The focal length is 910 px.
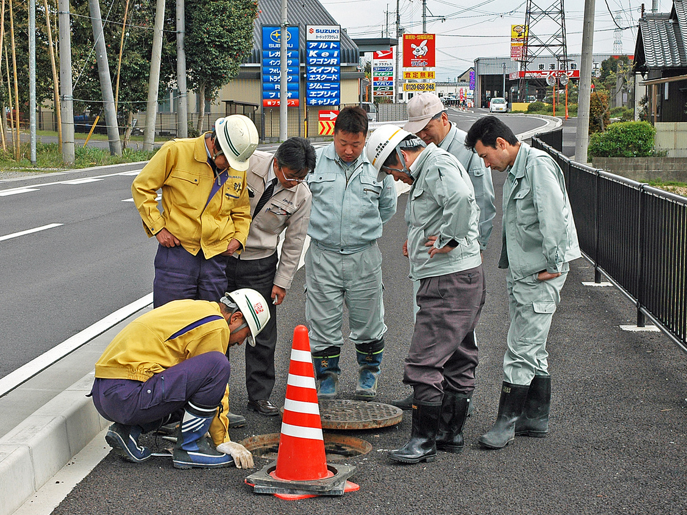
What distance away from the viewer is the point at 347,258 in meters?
5.69

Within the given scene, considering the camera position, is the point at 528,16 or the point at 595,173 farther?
the point at 528,16

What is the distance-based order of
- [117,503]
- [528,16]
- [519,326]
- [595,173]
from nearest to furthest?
[117,503] → [519,326] → [595,173] → [528,16]

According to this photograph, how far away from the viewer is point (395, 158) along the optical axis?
4794mm

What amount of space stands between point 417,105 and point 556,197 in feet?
3.93

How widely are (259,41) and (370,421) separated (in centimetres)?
5791

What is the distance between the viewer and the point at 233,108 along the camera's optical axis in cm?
5291

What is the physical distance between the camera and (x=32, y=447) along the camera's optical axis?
419 cm

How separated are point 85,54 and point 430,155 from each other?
114ft

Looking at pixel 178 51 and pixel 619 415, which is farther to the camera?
pixel 178 51

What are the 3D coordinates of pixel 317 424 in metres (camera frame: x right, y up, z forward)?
(-0.13, -0.81, 4.41)

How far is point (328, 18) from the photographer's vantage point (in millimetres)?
60938

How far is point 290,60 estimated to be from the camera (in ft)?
161

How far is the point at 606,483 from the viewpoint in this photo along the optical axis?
4.38 meters

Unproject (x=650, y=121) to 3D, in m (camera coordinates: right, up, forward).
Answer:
(11.65, 5.18, 35.16)

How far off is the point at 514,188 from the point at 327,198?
1220 mm

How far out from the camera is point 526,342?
4.99 meters

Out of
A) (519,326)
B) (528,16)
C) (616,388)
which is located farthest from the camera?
(528,16)

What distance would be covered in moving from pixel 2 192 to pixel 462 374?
53.5ft

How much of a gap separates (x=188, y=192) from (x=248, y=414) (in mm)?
1415

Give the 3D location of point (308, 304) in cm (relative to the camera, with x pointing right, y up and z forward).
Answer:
(-22, -30, 584)

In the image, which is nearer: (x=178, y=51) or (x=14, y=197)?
(x=14, y=197)

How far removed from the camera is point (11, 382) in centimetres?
597
